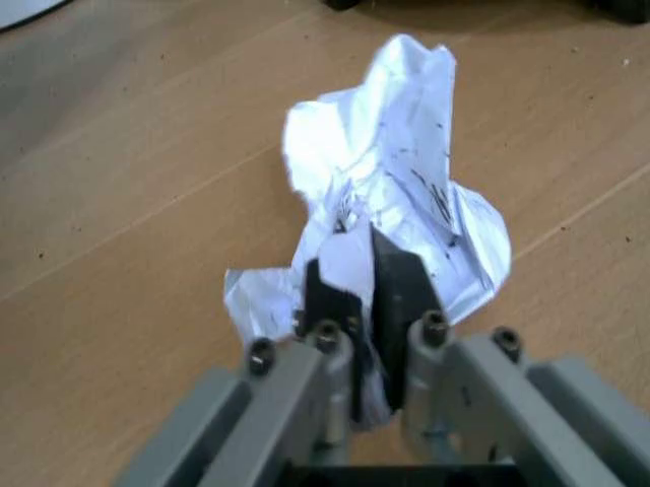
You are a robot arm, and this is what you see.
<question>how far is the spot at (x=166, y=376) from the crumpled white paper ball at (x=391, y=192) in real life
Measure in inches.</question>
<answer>5.4 in</answer>
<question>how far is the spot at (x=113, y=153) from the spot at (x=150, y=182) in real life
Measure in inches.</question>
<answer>2.6 in</answer>
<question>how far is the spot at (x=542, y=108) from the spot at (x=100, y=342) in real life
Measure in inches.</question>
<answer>11.7 in</answer>
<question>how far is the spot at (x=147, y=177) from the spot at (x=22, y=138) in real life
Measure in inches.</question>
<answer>7.8 in</answer>
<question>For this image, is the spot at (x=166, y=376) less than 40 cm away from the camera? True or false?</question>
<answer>true</answer>
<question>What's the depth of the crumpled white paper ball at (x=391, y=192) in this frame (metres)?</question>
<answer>0.156 m</answer>
